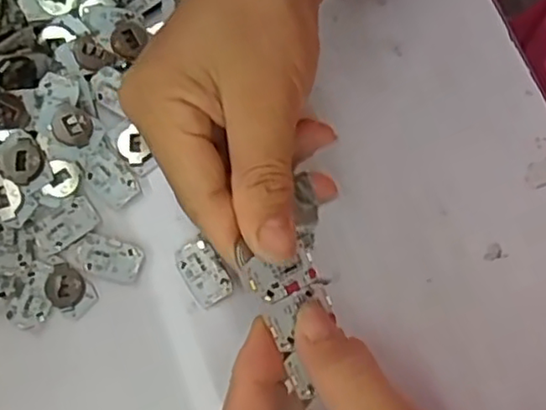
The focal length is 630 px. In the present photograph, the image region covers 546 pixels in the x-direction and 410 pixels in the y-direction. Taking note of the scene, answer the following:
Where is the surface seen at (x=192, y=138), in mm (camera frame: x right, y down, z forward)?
(-29, -24, 226)

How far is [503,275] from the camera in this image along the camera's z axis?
0.983 ft

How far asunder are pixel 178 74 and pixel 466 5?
0.186 metres

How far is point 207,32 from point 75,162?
0.385 ft

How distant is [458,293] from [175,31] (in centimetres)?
17.5

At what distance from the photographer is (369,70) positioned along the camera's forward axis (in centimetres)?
32.3

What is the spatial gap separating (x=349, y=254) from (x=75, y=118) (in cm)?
14.4

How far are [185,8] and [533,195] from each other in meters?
0.189

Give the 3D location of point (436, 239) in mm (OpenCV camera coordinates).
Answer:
(79, 17, 304)

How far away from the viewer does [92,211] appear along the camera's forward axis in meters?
0.305

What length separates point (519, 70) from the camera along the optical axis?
0.327 meters

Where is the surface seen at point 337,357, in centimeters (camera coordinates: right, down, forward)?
(2.2, 5.1, 21.1)

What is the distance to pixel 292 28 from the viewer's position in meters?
0.234

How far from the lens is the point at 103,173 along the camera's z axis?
0.309 m

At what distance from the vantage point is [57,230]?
0.303 metres

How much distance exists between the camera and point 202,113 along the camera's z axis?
22.8cm

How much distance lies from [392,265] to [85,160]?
15.6cm

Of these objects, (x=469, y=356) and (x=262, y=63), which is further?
(x=469, y=356)

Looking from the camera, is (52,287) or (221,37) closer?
(221,37)

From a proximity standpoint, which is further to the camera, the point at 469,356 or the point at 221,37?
the point at 469,356

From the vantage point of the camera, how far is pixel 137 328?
0.298 metres
